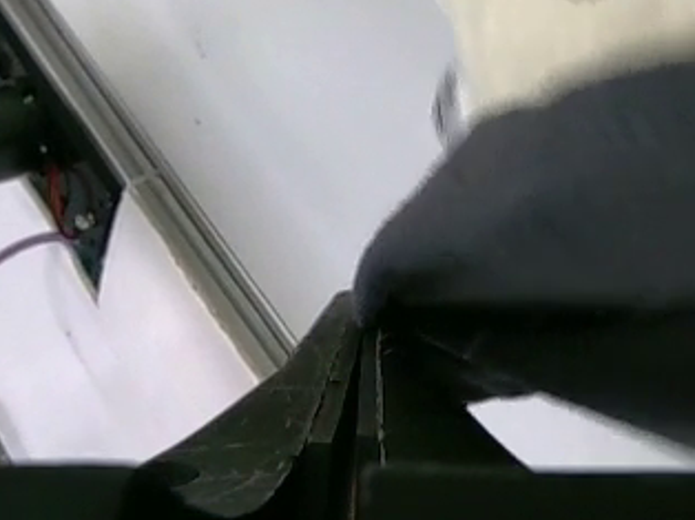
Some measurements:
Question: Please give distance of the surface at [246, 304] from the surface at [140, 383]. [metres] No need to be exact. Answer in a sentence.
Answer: The estimated distance from the surface at [140, 383] to the surface at [246, 304] is 0.16 m.

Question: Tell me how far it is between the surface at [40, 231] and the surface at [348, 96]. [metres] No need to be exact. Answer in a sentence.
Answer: The estimated distance from the surface at [348, 96] to the surface at [40, 231] is 0.37 m.

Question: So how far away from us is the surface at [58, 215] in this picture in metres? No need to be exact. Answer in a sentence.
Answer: The range from the camera to the surface at [58, 215] is 0.61 m.

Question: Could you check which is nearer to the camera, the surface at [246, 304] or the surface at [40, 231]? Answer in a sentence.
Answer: Of the surface at [40, 231] and the surface at [246, 304], the one nearer the lens is the surface at [246, 304].

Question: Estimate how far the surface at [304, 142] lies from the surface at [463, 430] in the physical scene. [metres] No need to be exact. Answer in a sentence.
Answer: The real-world distance between the surface at [463, 430] and the surface at [304, 142] is approximately 0.32 m.

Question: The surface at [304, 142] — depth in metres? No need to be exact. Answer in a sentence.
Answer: The z-distance from the camera to the surface at [304, 142] is 0.40 m.

